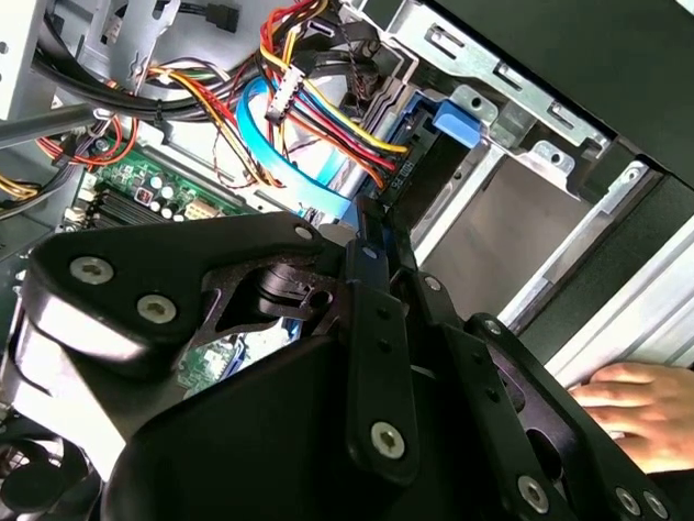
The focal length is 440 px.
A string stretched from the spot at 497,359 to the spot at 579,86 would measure 9 cm.
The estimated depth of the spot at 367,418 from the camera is 7 cm.
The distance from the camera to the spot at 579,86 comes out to 13 cm.
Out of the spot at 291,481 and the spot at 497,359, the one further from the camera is the spot at 497,359.
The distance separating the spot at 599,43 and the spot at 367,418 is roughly 13 cm.
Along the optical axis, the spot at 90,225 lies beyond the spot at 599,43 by 18 cm.
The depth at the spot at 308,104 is 15 cm.
